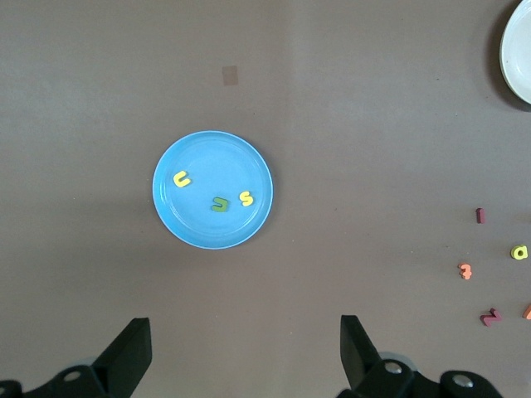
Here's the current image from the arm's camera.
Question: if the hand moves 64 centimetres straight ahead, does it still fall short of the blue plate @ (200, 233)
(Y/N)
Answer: N

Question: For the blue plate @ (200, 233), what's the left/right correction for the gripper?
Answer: 10.8 centimetres to the left

